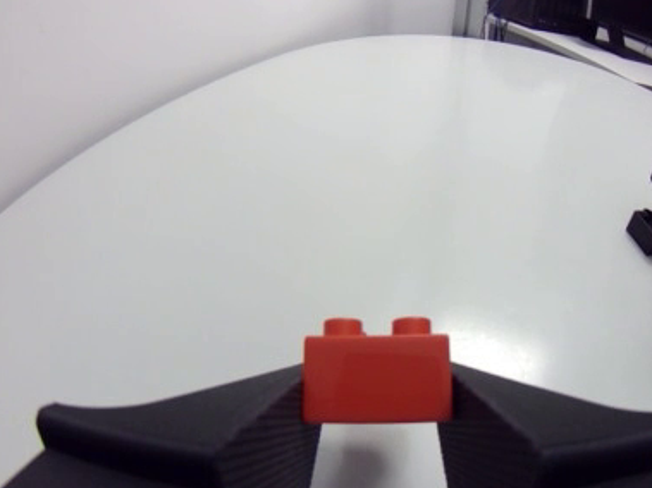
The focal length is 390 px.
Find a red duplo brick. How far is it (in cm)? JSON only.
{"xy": [377, 373], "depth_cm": 8.6}
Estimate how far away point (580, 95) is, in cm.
51.3
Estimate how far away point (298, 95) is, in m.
0.42
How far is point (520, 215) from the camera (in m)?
0.26
